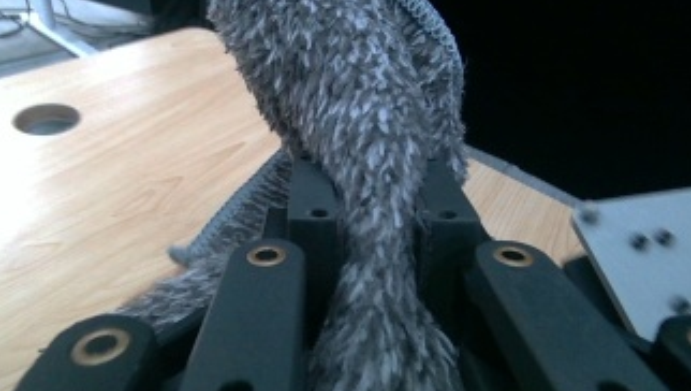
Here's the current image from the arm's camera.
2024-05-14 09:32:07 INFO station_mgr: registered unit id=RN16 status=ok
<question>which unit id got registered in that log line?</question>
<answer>The registered unit id is RN16.</answer>
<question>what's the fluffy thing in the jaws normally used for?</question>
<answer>Wiping and cleaning surfaces</answer>
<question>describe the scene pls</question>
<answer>A black gripper is holding a fluffy grey cloth between its fingers, with part of the cloth hanging down toward a light wood tabletop. The table has a round hole on the left, and a pale metal plate with dark holes or screws is at the right edge. The background at the upper right is very dark.</answer>
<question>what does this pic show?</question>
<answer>A black gripper pinching a shaggy grey cloth over a light wood table.</answer>
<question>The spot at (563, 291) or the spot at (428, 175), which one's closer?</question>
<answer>The spot at (563, 291).</answer>
